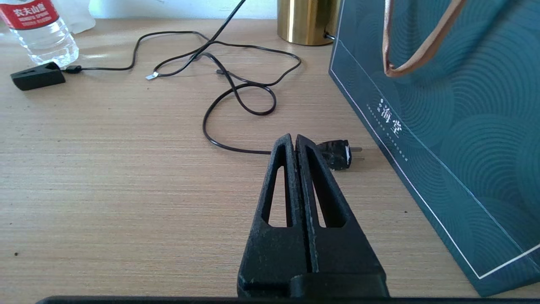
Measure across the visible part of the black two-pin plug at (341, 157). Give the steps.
Physical size: about 3.1 cm
Edge pixels: (338, 139), (343, 169)
Size in the image = sqrt((343 - 338)^2 + (169 - 139)^2) = 30 px
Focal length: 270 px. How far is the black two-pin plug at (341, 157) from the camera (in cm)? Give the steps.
Depth = focal length * physical size / size in the image = 270 * 3.1 / 30 = 27.9 cm
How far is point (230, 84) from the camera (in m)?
0.398
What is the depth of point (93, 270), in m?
0.220
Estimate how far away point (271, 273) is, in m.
0.069
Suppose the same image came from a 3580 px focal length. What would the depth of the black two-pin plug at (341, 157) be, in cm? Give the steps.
Depth = focal length * physical size / size in the image = 3580 * 3.1 / 30 = 369.9 cm
